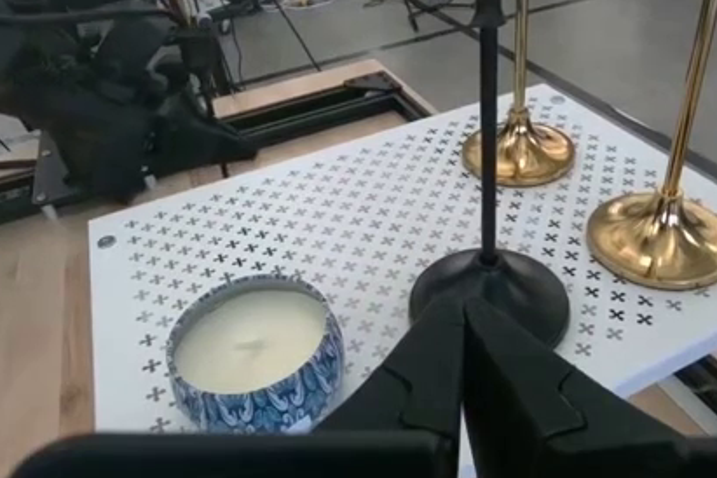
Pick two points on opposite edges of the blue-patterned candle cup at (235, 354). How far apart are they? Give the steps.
Actual size: about 6.0 cm
Edge pixels: (166, 358), (342, 350)
Apparent size = sqrt((342 - 166)^2 + (358 - 350)^2) = 176 px
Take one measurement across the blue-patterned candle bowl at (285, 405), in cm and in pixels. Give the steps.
Actual size: about 6.0 cm
Edge pixels: (166, 358), (342, 350)
Apparent size = sqrt((342 - 166)^2 + (358 - 350)^2) = 176 px
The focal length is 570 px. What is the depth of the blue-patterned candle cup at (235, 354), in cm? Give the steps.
Depth = focal length * actual size / apparent size = 570 * 6.0 / 176 = 19.4 cm
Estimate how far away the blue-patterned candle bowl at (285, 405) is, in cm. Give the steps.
Depth = focal length * actual size / apparent size = 570 * 6.0 / 176 = 19.4 cm
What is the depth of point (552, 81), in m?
2.58
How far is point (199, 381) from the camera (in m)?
0.19
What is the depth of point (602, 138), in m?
0.35
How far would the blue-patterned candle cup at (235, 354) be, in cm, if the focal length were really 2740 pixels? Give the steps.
Depth = focal length * actual size / apparent size = 2740 * 6.0 / 176 = 93.4 cm
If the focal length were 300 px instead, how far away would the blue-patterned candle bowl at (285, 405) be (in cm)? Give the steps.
Depth = focal length * actual size / apparent size = 300 * 6.0 / 176 = 10.2 cm
